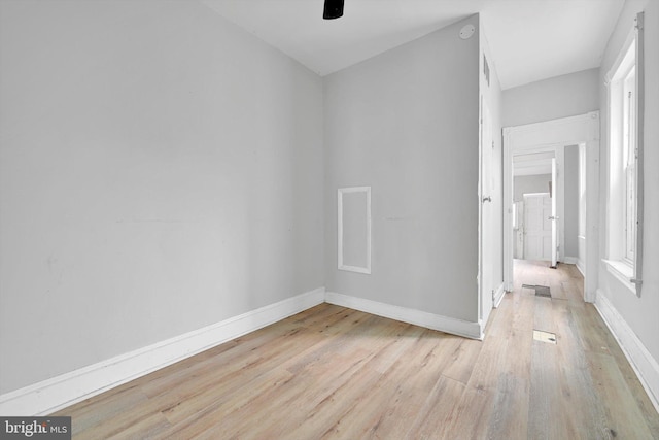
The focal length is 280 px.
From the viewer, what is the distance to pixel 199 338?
208 centimetres

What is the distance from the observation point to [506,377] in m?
1.73

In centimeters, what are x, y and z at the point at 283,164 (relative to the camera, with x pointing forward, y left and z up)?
(277, 45, 54)

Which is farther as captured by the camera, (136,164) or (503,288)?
(503,288)

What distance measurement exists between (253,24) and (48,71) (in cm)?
147

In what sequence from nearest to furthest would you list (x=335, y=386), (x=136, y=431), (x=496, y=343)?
(x=136, y=431) < (x=335, y=386) < (x=496, y=343)

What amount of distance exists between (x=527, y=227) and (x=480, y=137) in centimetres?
591

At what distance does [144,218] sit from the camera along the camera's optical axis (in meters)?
1.80

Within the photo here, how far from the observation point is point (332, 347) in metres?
2.15

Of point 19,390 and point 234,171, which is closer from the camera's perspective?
point 19,390

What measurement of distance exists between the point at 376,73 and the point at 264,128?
4.10 ft

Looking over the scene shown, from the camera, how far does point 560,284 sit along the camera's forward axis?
392cm

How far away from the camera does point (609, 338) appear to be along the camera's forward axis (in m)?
2.24

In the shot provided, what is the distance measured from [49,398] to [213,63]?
229cm

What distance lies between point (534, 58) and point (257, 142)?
296 cm

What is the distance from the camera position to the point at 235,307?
2.33 m

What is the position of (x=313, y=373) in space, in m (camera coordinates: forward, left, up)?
(1.81, 0.10, -0.97)

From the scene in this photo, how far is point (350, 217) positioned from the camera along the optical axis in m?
3.04

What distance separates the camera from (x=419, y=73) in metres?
2.54

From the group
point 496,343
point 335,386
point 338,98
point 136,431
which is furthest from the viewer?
point 338,98

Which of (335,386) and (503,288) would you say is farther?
(503,288)

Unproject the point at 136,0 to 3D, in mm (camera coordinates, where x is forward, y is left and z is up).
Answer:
(1771, 1201, 1364)

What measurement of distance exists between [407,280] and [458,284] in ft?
1.48
